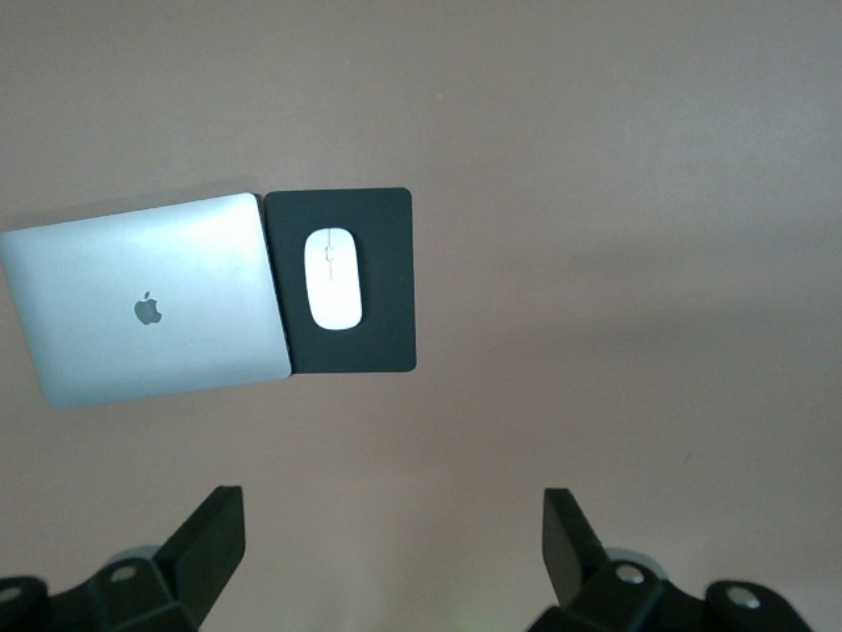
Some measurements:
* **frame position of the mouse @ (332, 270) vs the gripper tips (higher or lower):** higher
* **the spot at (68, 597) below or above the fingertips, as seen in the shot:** below
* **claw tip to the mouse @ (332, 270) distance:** 0.433 m
